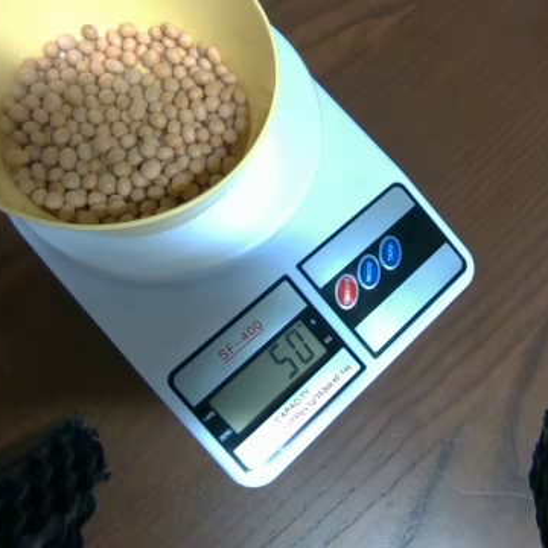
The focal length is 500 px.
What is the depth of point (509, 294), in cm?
26.2
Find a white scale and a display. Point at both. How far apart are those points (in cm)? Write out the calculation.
White scale: at (265, 303), depth ≈ 21.8 cm
Display: at (296, 350), depth ≈ 21.7 cm
Difference in the image plane ≈ 2.5 cm
Depth difference = 21.8 − 21.7 = 0.1 cm
Total distance = √(difference in the image plane² + depth difference²) = √(2.5² + 0.1²) = 2.5 cm
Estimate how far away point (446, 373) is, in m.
0.245
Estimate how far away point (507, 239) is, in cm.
27.0
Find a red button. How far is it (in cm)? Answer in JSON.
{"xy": [346, 286], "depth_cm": 22.8}
